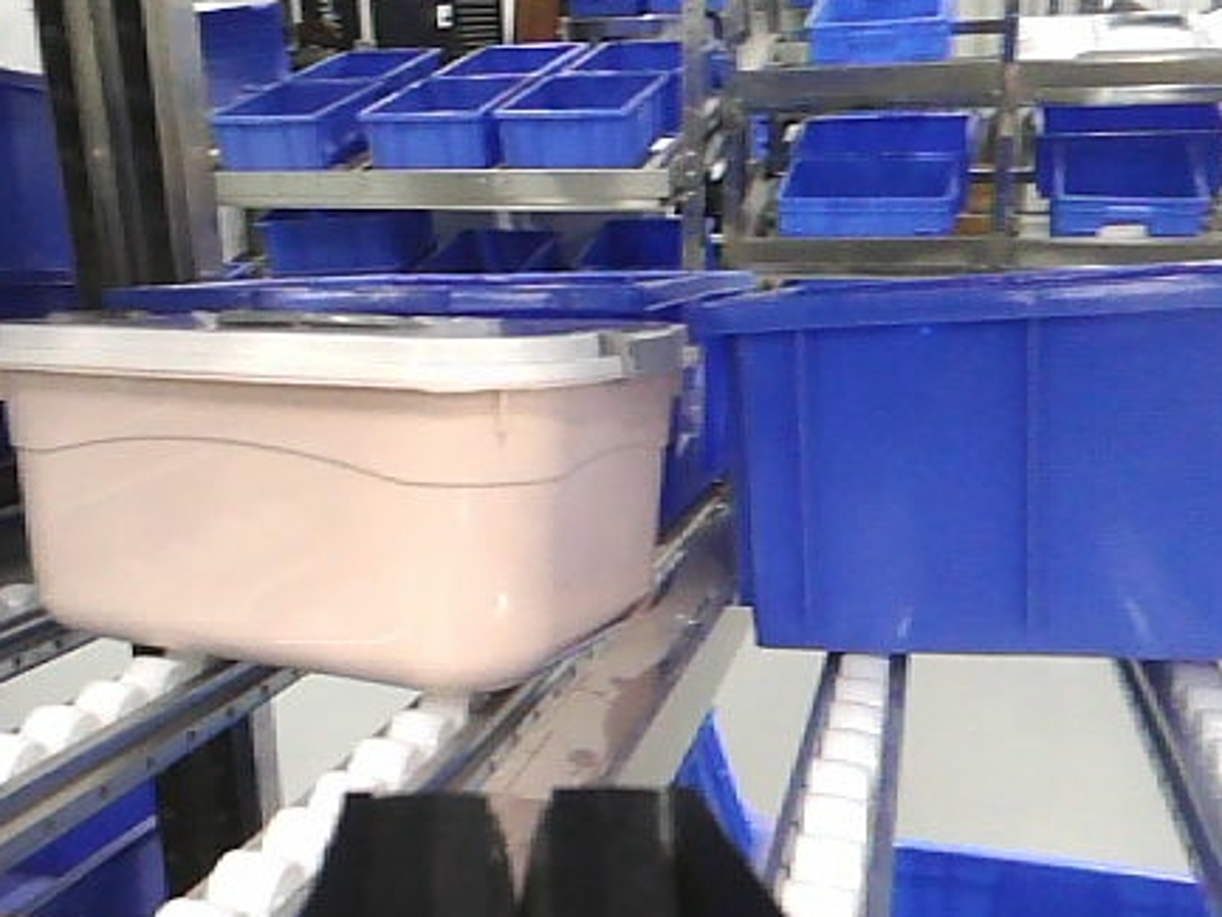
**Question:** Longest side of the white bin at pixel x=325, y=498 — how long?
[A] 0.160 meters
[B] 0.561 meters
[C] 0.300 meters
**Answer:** C

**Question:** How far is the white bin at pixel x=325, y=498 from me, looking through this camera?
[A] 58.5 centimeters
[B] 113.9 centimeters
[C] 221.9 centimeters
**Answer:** A

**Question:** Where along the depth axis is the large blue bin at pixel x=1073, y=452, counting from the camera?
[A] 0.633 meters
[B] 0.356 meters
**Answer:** A

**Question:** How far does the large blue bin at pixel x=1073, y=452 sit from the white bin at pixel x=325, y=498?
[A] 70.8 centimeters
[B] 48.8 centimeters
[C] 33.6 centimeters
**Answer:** C

